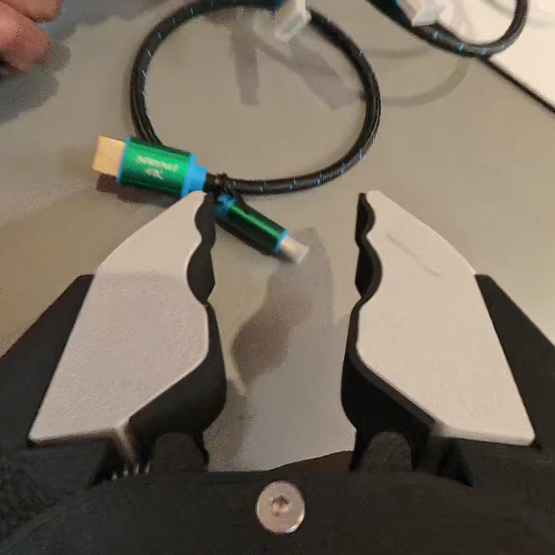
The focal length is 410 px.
distance camera to the grey table at column 541, row 263 - 20 centimeters
closest between the point at column 164, row 295 and the point at column 78, row 168 - the point at column 164, row 295
far object the point at column 513, row 147 vs the point at column 462, row 301 - the point at column 513, row 147
lens-to-point at column 192, row 138 distance - 19 centimeters
the point at column 286, row 71 range from camera - 21 centimeters
range the point at column 78, row 168 to the point at column 286, row 71 - 12 centimeters
